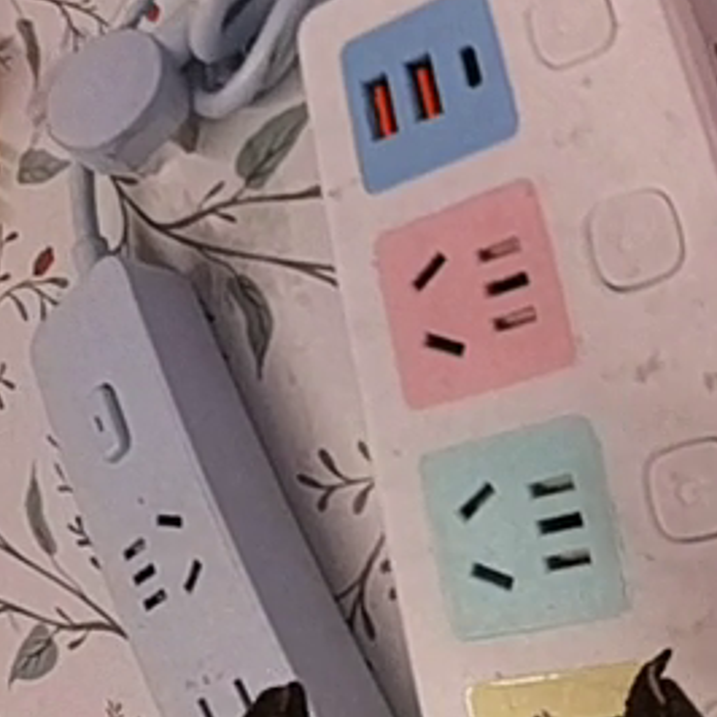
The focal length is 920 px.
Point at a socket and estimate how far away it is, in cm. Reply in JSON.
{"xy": [518, 508], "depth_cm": 15.0}
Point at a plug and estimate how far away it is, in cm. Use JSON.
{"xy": [117, 95], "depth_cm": 21.3}
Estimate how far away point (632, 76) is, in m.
0.15
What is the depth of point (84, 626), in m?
0.24
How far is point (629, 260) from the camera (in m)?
0.15
